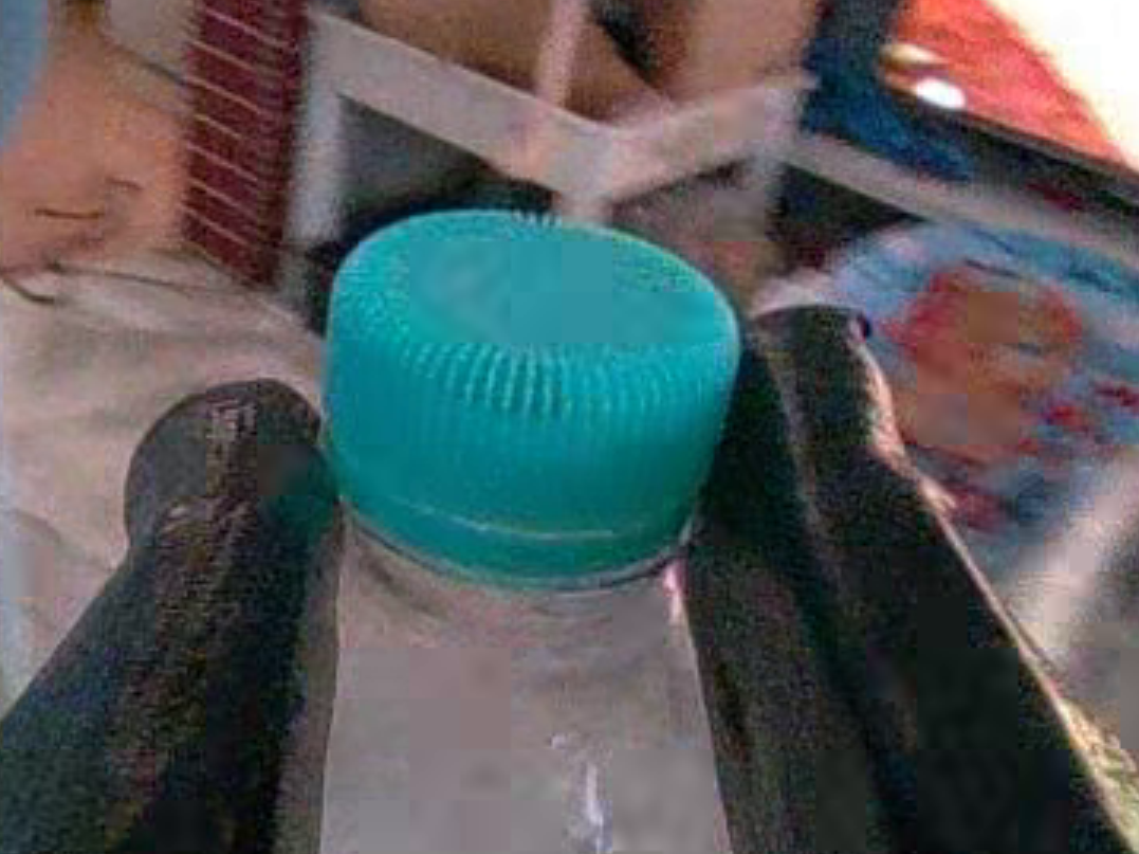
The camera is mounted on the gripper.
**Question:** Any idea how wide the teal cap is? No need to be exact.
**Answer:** 1 inch

